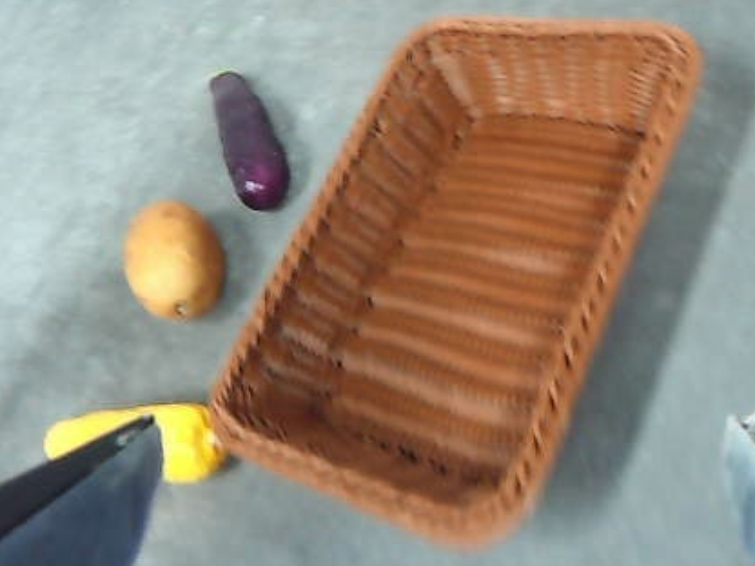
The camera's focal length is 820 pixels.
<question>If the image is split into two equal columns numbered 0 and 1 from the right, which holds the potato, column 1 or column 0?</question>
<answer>column 1</answer>
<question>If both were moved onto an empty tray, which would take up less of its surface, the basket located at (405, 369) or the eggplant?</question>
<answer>the eggplant</answer>
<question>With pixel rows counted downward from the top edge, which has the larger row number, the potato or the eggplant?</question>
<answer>the potato</answer>
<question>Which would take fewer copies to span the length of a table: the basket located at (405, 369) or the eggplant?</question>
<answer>the basket</answer>
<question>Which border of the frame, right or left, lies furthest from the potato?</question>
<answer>right</answer>
